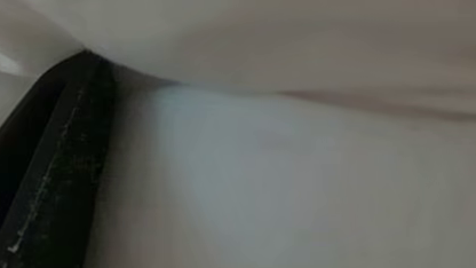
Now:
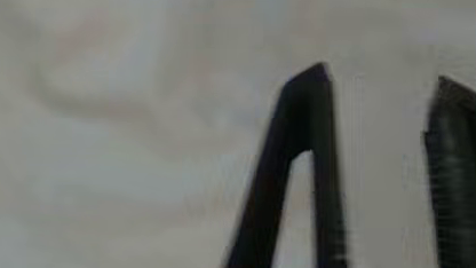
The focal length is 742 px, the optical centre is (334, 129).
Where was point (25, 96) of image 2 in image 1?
out of view
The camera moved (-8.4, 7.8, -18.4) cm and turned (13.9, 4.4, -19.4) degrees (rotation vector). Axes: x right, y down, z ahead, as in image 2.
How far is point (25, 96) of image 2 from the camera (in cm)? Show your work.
In image 1: out of view, so can't triangulate
Depth by eye ≈ 26.1 cm
